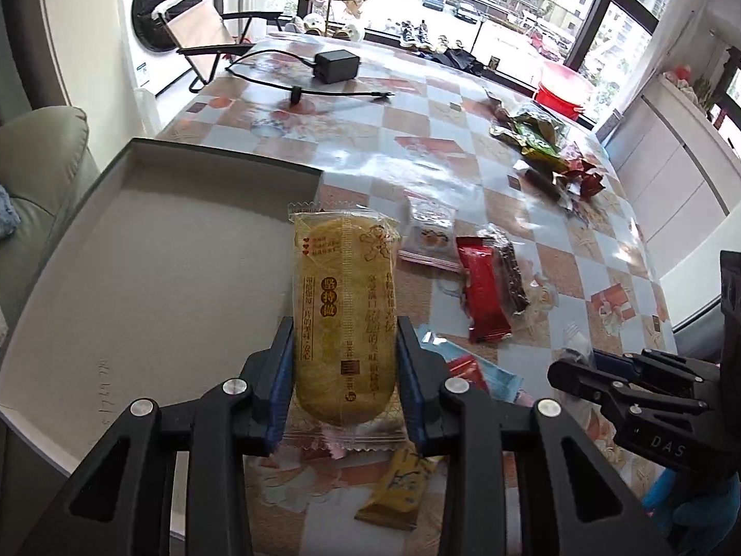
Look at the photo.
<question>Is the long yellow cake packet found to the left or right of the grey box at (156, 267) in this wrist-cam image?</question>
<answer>Right.</answer>
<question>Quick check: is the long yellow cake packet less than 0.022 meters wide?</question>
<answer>No.</answer>
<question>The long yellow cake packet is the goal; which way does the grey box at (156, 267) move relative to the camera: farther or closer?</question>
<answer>Closer.</answer>
